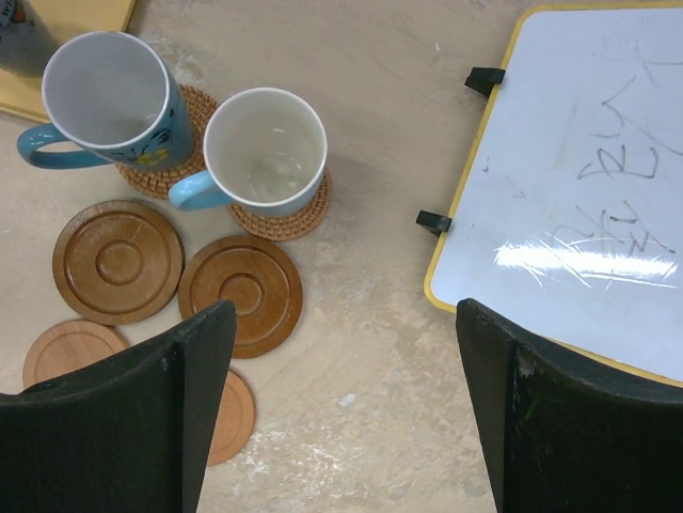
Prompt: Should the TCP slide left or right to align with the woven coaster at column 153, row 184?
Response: Left, judging by the image.

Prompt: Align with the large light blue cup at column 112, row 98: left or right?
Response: The answer is left.

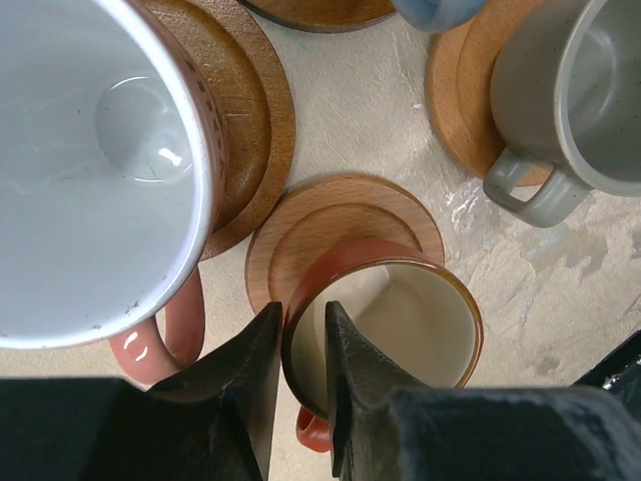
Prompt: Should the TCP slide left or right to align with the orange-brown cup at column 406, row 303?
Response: Right, judging by the image.

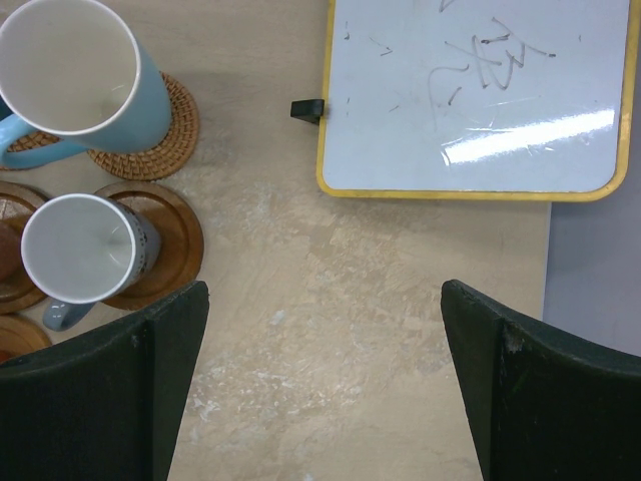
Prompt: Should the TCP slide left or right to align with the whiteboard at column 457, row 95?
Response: Right, judging by the image.

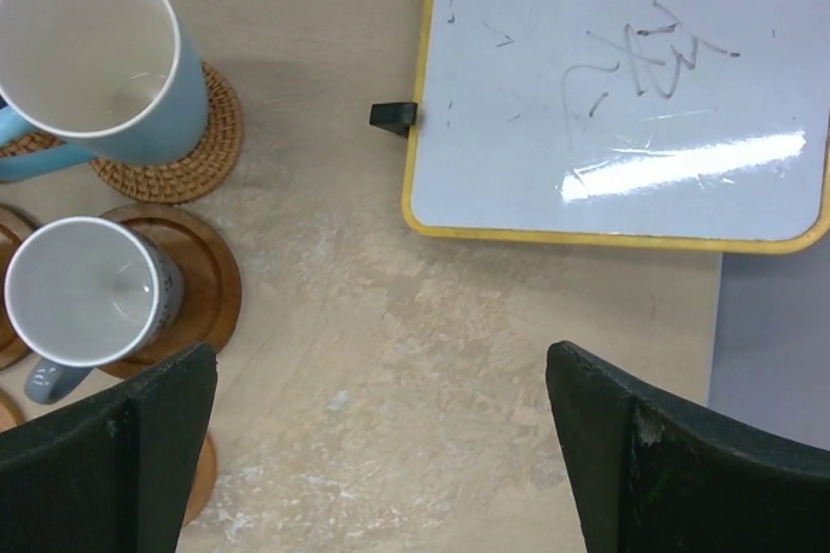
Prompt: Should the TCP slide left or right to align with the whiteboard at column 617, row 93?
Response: Right, judging by the image.

